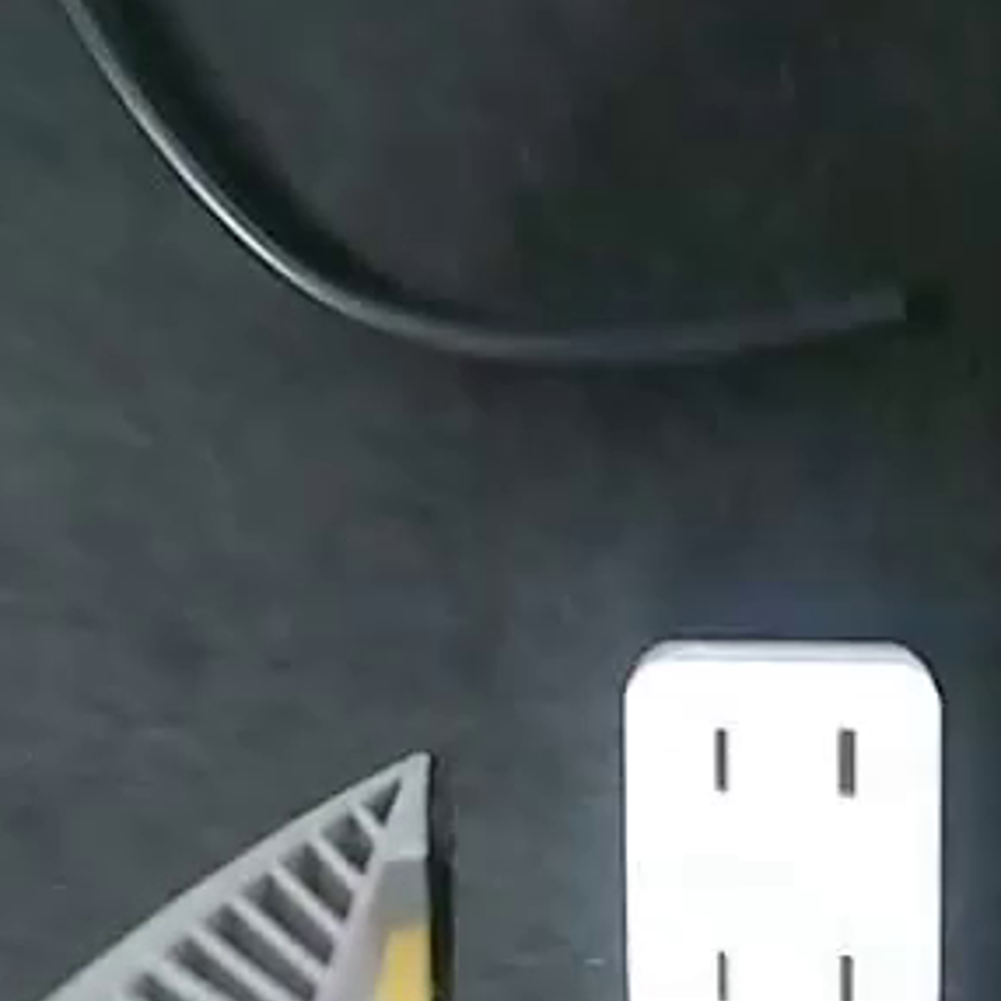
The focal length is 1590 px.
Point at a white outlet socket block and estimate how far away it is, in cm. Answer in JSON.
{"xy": [785, 764], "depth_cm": 15.5}
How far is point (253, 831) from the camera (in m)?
0.19
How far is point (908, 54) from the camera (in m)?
0.17
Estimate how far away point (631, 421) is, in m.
0.18
